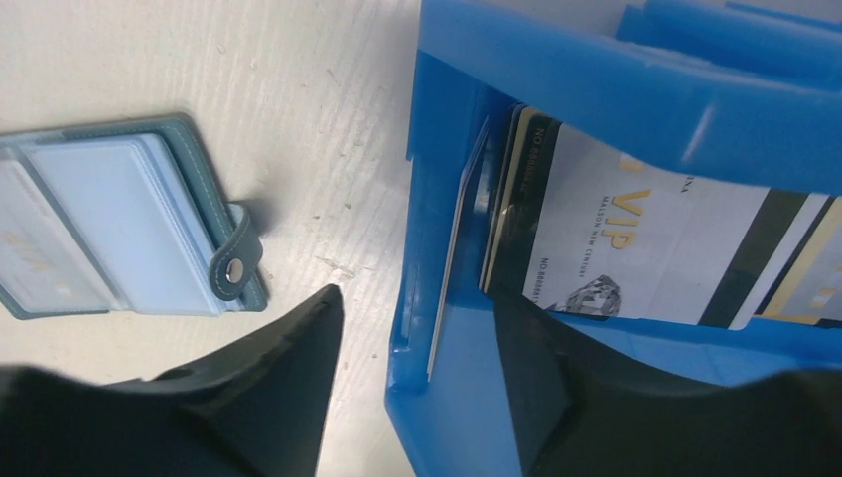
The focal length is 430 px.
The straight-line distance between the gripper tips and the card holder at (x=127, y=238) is 15 cm.
